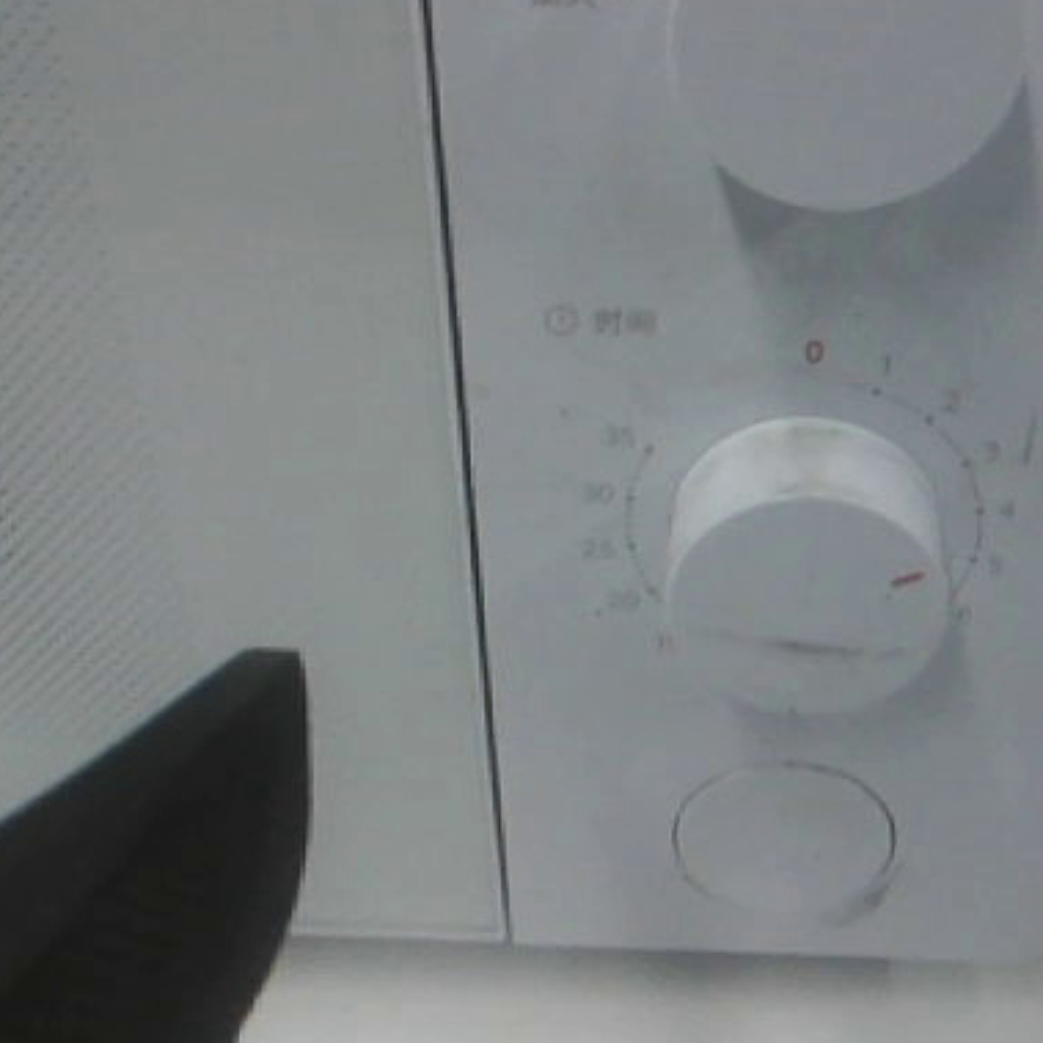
Prompt: Judging by the image, how wide do you think the round button is? Round it.
Response: That'd be about 4cm.

